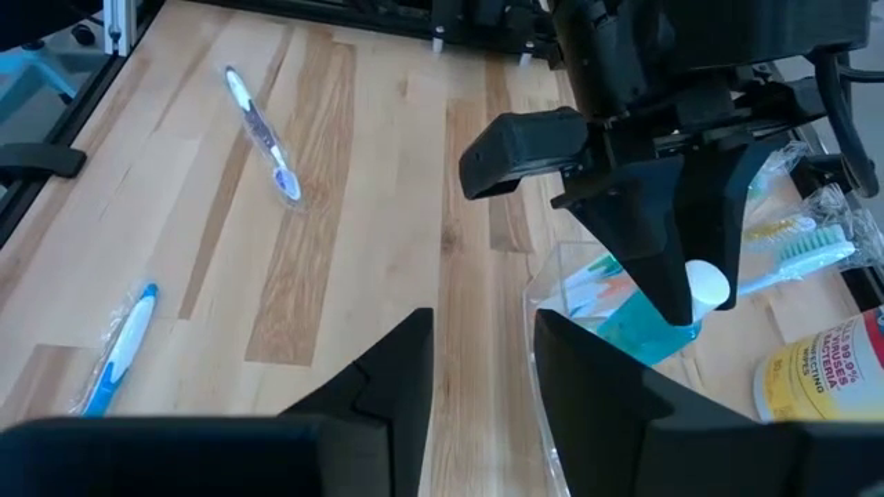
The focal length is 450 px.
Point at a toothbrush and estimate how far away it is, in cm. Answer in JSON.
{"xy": [821, 247], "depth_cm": 20.3}
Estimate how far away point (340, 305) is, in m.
0.34
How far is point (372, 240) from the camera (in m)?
0.38
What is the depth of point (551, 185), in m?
0.44
